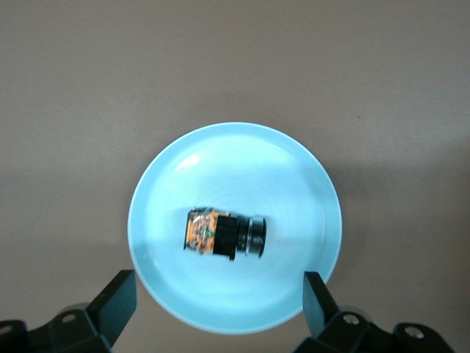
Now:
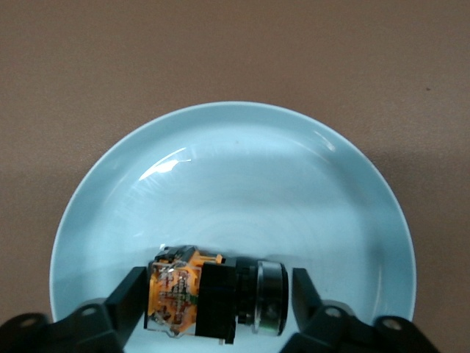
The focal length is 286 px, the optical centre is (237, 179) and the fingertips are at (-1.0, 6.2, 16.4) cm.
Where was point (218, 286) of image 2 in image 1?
[226, 227]
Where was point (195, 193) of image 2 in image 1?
[213, 175]
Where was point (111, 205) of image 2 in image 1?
[162, 181]
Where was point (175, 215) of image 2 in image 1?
[200, 188]
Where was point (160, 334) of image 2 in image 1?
[192, 253]
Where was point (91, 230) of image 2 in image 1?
[150, 196]
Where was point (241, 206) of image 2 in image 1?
[241, 184]
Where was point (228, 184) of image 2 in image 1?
[233, 170]
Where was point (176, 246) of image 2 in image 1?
[201, 207]
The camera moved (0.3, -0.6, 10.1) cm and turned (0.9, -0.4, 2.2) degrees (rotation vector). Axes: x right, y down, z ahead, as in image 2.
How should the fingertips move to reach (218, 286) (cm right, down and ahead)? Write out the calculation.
In image 1: (226, 227)
Lens distortion: small
Corrected for the turn = (226, 227) rotated by (-0.9, 0.4, -2.2) degrees = (230, 232)
Shift in y = 232 − 286 = -54 px
Pixels from centre = 232 − 179 = 53 px
Depth = (focal length × move down − pixels from centre × move ahead) ÷ shift = (286 × (-0.6) − 53 × 10.1) ÷ (-54) = (-171.6 − 535.3) ÷ (-54) = -706.9 ÷ (-54) = 13.1 cm
Right of the camera = (x − centre x) × depth ÷ focal length = (218 − 237) × 13.1 ÷ 286 = -0.9 cm
Down from the camera = (y − centre y) × depth ÷ focal length = (286 − 179) × 13.1 ÷ 286 = 4.9 cm
From the fingertips = (right, down, depth) − fingertips = (-0.9, 4.9, 13.1) − (-1.0, 6.2, 16.4) = (0.1, -1.3, -3.3) cm
Would the fingertips close on that exact spot? maybe
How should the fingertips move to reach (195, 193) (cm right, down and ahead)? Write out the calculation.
In image 1: (213, 175)
Lens distortion: small
Corrected for the turn = (213, 175) rotated by (-0.9, 0.4, -2.2) degrees = (215, 180)
Shift in x = 215 − 195 = 20 px
Pixels from centre = 215 − 237 = -22 px
Depth = (focal length × move right − pixels from centre × move ahead) ÷ shift = (286 × 0.3 − (-22) × 10.1) ÷ 20 = (85.8 − (-222.2)) ÷ 20 = 308 ÷ 20 = 15.4 cm
Right of the camera = (x − centre x) × depth ÷ focal length = (195 − 237) × 15.4 ÷ 286 = -2.3 cm
Down from the camera = (y − centre y) × depth ÷ focal length = (193 − 179) × 15.4 ÷ 286 = 0.8 cm
From the fingertips = (right, down, depth) − fingertips = (-2.3, 0.8, 15.4) − (-1.0, 6.2, 16.4) = (-1.3, -5.4, -1.0) cm
Would the fingertips close on that exact spot? no
